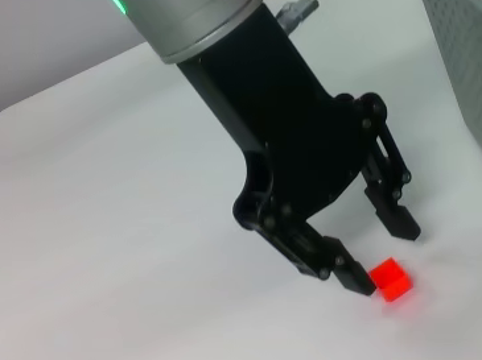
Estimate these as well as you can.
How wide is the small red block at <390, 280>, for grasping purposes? About 1.8 centimetres.
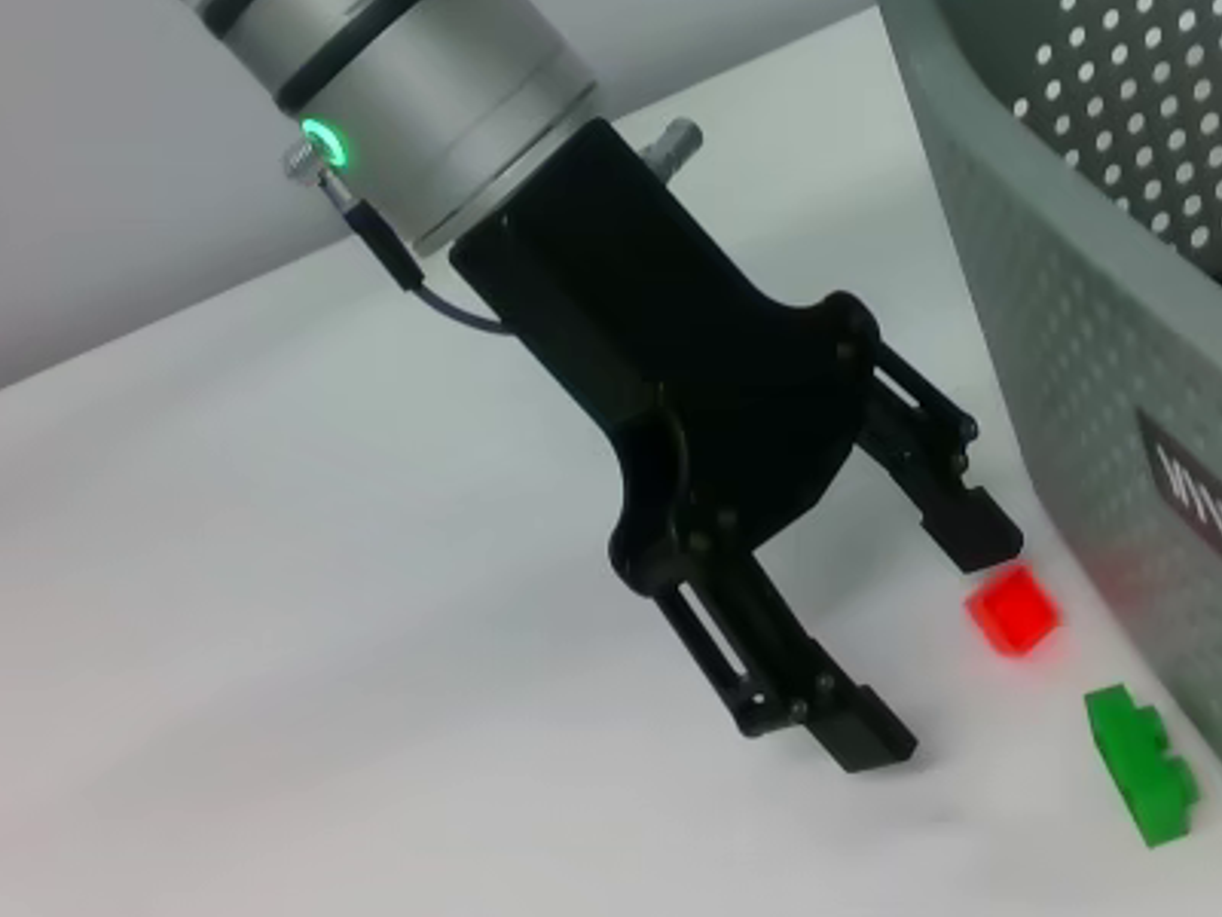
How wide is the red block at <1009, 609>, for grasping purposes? About 1.8 centimetres.
